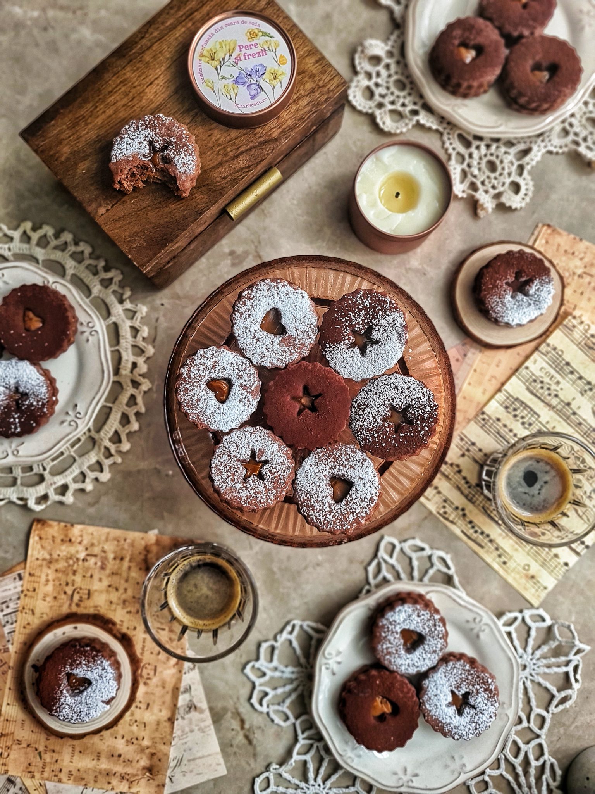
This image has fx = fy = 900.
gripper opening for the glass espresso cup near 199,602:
8 cm
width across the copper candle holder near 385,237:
8 cm
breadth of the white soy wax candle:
8 cm
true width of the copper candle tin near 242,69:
7 cm
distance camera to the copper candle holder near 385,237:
60 cm
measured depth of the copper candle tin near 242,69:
58 cm
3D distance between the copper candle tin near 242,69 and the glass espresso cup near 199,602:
35 cm
